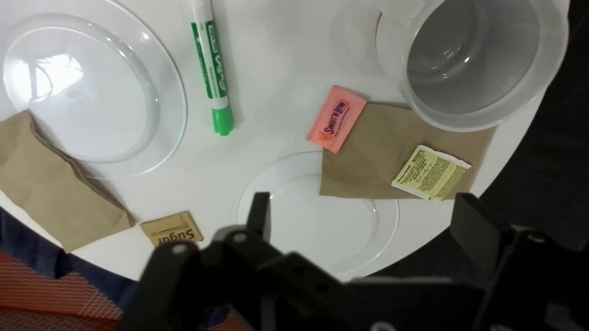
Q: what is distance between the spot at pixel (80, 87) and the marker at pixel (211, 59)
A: approximately 0.126m
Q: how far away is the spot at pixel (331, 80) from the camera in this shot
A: approximately 0.309m
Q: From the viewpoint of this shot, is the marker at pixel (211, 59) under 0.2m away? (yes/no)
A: no
